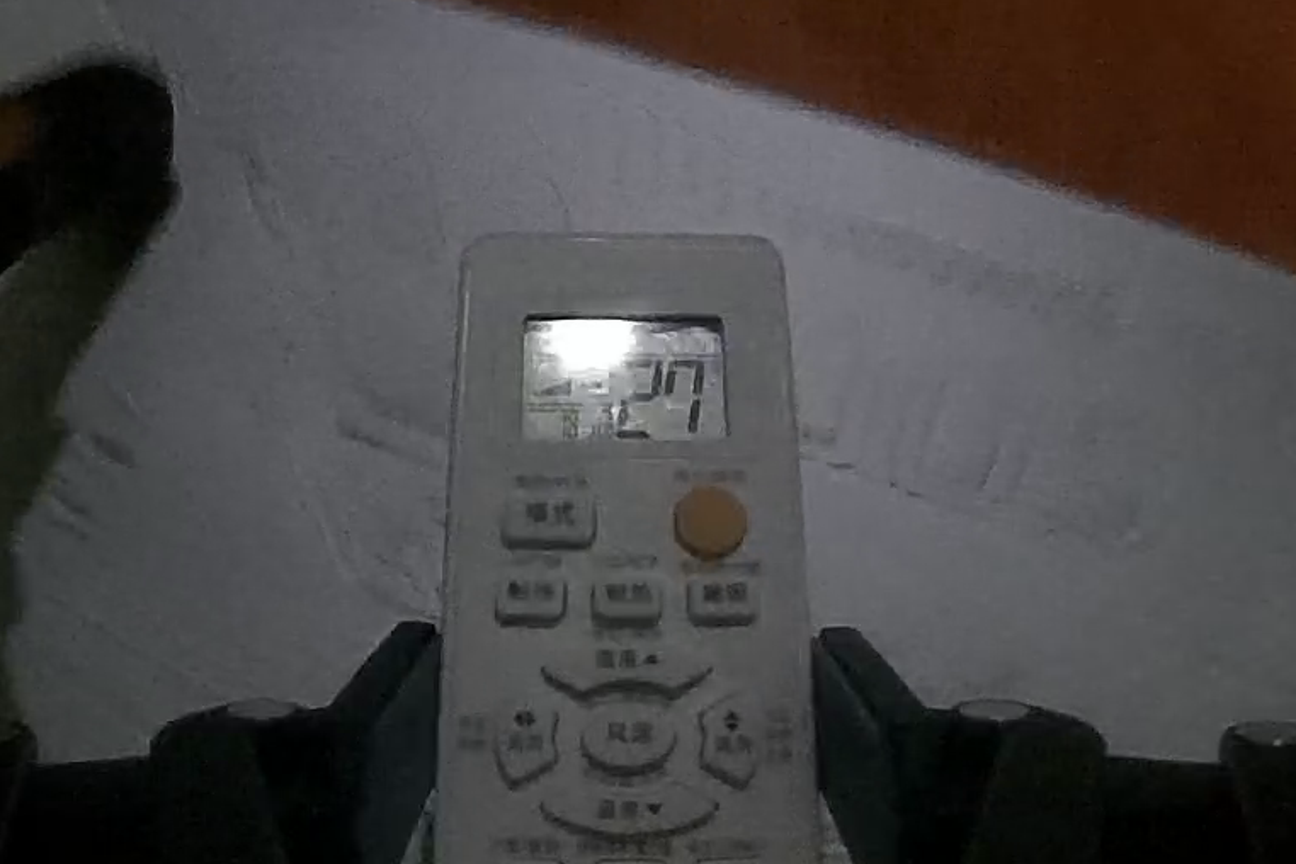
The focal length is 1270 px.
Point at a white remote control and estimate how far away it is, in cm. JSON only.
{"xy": [621, 694], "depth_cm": 12.0}
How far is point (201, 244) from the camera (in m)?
0.230
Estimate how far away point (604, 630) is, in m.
0.122
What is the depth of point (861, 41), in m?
0.281
